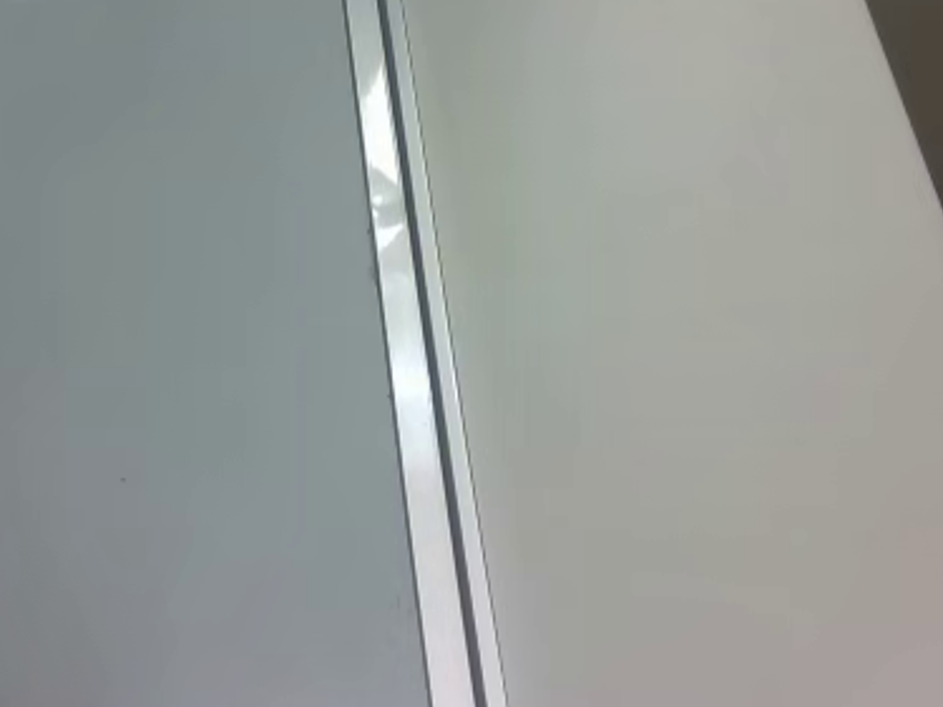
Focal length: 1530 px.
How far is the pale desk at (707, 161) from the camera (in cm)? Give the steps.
Actual size ≈ 15.6 cm
Edges: (433, 202), (910, 132)
Apparent size = √((910 − 433)² + (202 − 132)²) = 482 px
Depth = focal length × actual size ÷ apparent size = 1530 × 15.6 ÷ 482 = 49.5 cm
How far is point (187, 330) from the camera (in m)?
0.42
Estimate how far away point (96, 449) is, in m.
0.39
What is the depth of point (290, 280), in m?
0.43
